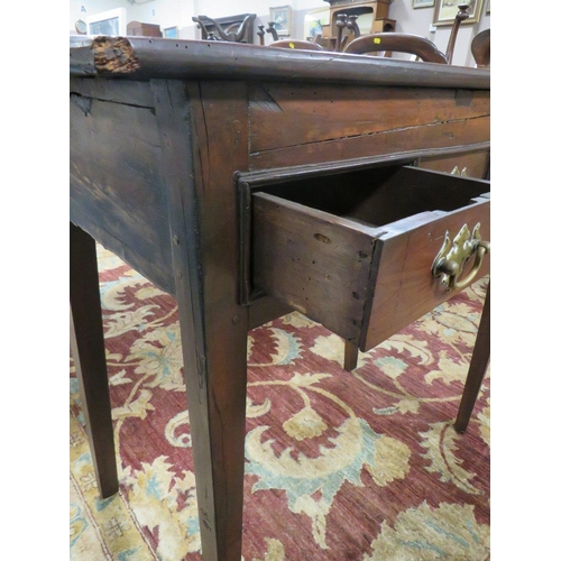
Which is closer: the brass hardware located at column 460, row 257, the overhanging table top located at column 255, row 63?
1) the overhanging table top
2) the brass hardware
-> 1
